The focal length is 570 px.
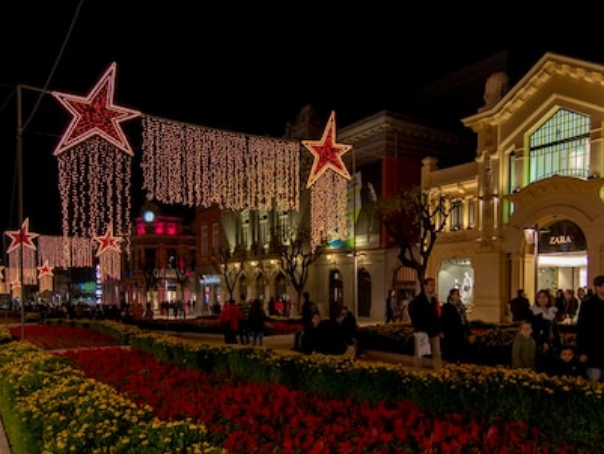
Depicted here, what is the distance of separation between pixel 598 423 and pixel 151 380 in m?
6.65

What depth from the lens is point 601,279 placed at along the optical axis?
298 inches

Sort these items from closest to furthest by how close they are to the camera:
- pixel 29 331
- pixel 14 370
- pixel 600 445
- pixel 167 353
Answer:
1. pixel 600 445
2. pixel 14 370
3. pixel 167 353
4. pixel 29 331

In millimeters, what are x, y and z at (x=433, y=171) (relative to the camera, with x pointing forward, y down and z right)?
(35948, -3556, 8324)

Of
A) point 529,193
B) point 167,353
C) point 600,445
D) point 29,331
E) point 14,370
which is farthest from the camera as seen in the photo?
point 529,193

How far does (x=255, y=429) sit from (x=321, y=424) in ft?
2.58

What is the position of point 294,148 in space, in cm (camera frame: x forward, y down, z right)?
(2059, -285, -27)

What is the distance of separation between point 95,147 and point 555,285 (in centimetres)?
2409

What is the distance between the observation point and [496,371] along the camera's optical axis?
7.83 meters

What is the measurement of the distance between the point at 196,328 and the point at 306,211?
18735mm

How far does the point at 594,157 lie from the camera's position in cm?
2668

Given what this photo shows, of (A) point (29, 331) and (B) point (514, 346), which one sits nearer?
(B) point (514, 346)

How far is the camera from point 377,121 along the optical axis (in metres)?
38.1

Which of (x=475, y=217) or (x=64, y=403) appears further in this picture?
(x=475, y=217)

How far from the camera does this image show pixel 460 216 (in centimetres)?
3489

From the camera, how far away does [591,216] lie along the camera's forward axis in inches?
1034

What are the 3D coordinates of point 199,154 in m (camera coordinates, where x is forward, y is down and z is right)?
(17.31, -2.21, -3.11)

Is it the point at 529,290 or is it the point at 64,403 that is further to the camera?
the point at 529,290

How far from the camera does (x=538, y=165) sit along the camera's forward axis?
99.0ft

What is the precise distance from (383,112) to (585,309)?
31.3 m

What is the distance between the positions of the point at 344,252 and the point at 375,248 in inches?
133

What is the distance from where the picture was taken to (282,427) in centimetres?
659

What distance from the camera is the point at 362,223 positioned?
131ft
